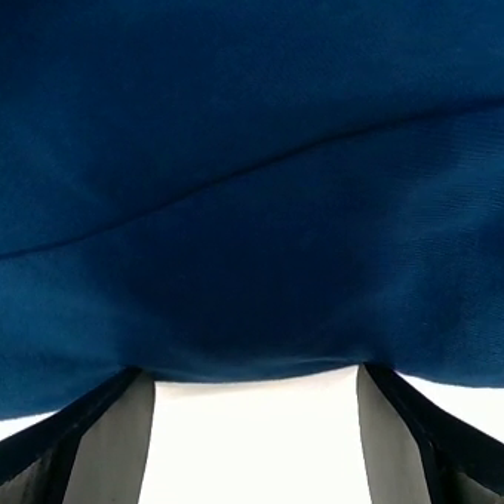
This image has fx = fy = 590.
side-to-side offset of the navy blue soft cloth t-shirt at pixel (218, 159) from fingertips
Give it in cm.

left by 0.5

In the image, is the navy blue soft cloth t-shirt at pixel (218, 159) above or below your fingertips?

above

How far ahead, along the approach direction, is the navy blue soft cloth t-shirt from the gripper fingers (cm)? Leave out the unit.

0.5

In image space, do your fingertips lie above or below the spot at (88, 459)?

above

